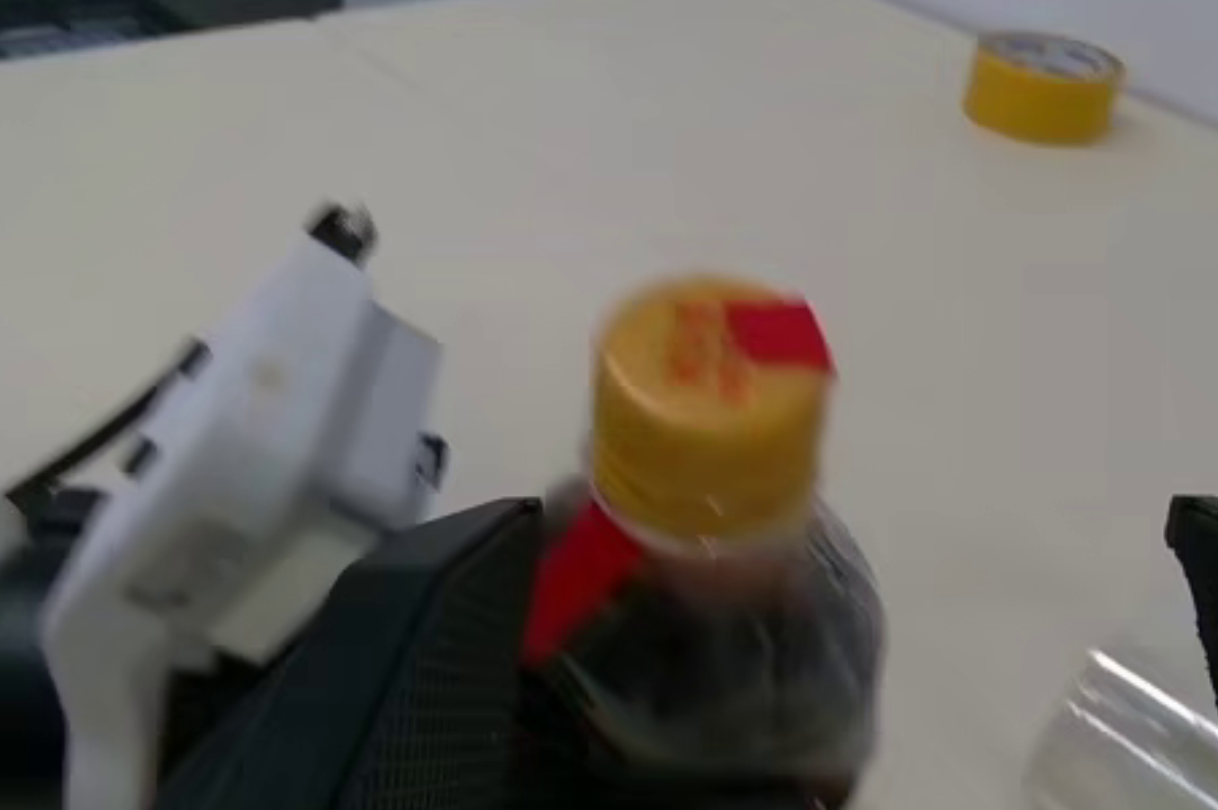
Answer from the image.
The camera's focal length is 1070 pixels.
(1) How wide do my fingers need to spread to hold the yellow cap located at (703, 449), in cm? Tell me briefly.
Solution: Around 2.5 centimetres, I'd say.
